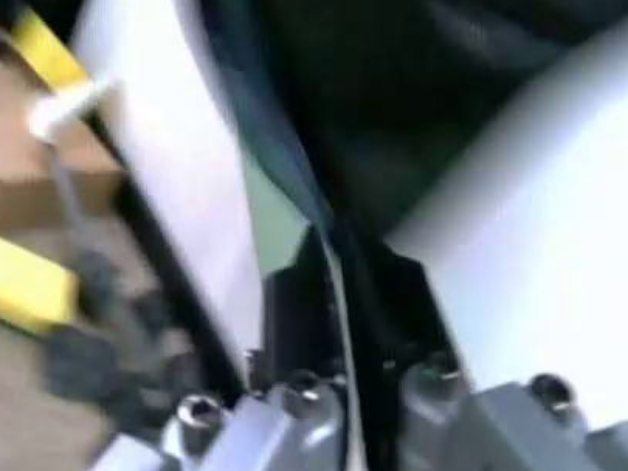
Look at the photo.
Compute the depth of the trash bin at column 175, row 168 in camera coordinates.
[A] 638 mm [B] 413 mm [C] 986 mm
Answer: [A]
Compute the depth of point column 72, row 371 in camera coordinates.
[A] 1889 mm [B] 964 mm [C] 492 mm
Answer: [C]
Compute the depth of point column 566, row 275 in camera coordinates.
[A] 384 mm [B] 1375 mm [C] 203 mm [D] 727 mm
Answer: [A]
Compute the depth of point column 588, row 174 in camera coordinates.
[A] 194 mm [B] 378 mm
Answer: [B]
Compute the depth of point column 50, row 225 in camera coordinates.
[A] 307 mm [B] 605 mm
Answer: [B]
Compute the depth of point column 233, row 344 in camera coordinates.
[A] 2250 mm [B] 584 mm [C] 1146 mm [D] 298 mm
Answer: [B]
